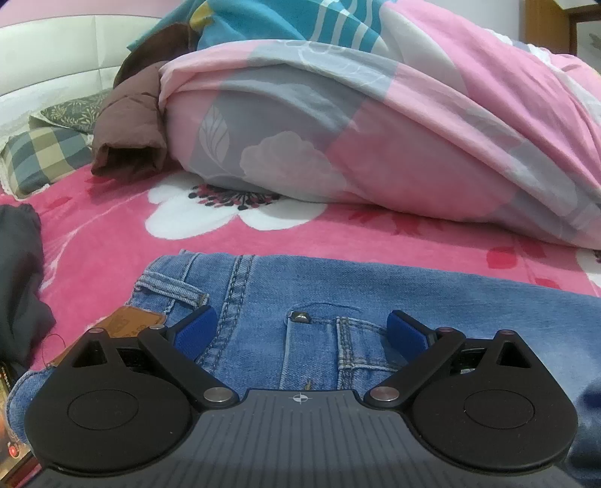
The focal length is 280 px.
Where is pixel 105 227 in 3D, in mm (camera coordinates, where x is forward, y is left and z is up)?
(251, 212, 20)

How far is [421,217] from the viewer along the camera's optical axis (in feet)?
0.996

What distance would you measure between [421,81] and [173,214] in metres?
0.285

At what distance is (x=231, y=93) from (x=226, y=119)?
0.094 ft

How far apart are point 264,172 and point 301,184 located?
0.133ft

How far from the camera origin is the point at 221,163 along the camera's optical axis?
0.959 ft

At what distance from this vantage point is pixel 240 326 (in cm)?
14.4

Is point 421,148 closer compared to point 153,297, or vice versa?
point 153,297

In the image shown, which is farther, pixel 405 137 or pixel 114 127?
pixel 114 127

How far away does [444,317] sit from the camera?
0.162m

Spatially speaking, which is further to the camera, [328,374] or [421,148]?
[421,148]

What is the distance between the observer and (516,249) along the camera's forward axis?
262mm

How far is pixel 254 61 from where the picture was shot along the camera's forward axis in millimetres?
229

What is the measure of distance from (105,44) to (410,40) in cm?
86.8

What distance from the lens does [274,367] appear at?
0.122 metres

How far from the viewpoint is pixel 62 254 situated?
0.207 m

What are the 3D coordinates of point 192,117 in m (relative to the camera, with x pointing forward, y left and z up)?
(0.283, 0.125, 0.149)
